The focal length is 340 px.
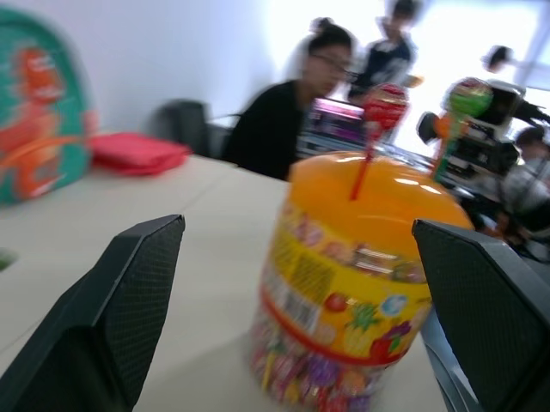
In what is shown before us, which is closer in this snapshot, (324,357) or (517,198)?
(324,357)

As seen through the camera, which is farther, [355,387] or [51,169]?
[51,169]

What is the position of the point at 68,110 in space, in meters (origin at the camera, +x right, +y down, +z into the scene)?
(-0.315, -0.149, 0.511)

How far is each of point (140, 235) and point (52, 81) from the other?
52.8 centimetres

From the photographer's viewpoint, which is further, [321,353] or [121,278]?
[321,353]

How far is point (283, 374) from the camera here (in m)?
0.27

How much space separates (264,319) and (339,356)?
67 millimetres

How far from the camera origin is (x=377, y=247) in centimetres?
20.4

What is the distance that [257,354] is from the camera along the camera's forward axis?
292 millimetres

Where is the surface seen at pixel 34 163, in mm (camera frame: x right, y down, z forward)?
(-343, -63, 478)

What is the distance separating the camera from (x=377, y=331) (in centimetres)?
22.6

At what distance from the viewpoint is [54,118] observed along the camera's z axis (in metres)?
0.49

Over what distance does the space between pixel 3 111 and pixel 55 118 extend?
0.07 meters

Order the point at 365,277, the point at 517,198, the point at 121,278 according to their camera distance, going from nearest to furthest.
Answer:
the point at 121,278, the point at 365,277, the point at 517,198

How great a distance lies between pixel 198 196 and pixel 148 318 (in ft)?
1.92

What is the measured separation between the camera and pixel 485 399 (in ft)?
0.22

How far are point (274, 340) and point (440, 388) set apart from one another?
0.731ft

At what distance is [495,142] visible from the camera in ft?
1.31

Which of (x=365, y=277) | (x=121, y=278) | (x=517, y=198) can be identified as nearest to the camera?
(x=121, y=278)

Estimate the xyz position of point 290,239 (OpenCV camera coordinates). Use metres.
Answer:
(0.011, 0.023, 0.238)

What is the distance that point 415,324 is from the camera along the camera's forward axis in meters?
0.23

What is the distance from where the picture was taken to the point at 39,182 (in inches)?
19.31

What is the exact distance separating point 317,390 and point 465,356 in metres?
0.21
